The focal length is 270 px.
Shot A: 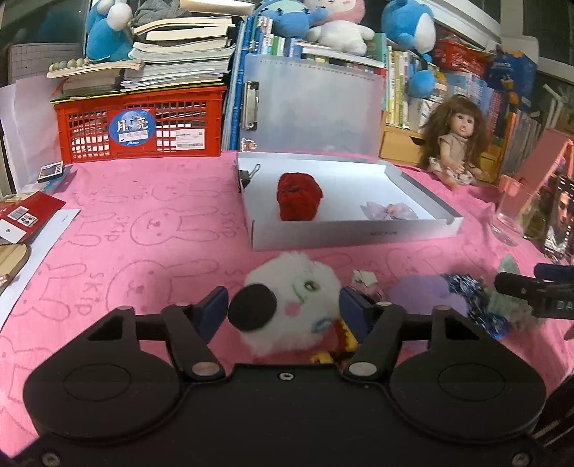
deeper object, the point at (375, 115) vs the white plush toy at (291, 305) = The point at (375, 115).
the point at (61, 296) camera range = 16.9 centimeters.
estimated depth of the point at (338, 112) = 53.7 centimeters.
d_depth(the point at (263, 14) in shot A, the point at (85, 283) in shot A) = 25.1 centimeters.
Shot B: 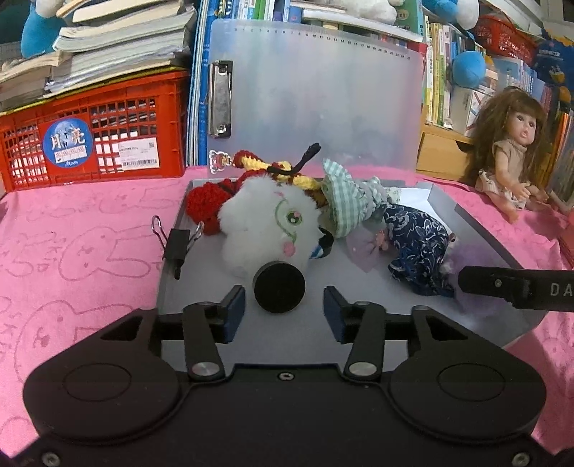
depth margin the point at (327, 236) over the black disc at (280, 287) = 6.5 centimeters.
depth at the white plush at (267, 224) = 18.9 centimeters.
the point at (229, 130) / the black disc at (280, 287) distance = 22.1 centimeters.
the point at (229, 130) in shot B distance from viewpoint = 31.0 centimeters.
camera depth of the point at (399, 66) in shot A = 56.5 centimeters.
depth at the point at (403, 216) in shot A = 34.4 centimeters.
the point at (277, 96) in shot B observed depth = 32.0 centimeters.
